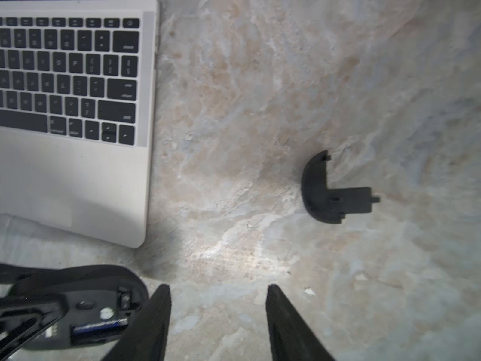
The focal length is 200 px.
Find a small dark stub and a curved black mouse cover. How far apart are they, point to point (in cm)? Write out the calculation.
Small dark stub: pixel (125, 301), depth ≈ 16.2 cm
Curved black mouse cover: pixel (328, 190), depth ≈ 16.8 cm
Offset in the image plane ≈ 18.6 cm
Depth offset = 16.8 - 16.2 = 0.6 cm
Total distance = √(offset in the image plane² + depth offset²) = √(18.6² + 0.6²) = 18.6 cm
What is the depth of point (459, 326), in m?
0.165
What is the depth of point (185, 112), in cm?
18.6
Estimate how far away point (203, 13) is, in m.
0.172
